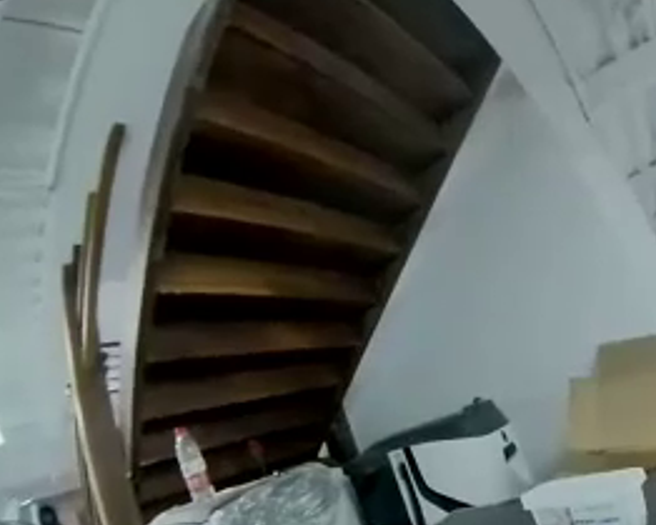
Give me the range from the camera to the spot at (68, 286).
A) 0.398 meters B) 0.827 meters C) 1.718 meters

C)

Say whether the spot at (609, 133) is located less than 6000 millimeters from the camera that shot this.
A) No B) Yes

B)

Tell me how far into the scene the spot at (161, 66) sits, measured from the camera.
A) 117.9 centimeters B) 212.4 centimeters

A)

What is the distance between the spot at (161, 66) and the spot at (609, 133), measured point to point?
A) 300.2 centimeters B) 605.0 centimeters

A)

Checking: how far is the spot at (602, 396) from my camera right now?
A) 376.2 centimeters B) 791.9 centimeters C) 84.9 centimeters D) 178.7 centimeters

C)

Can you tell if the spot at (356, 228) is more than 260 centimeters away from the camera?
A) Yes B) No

B)

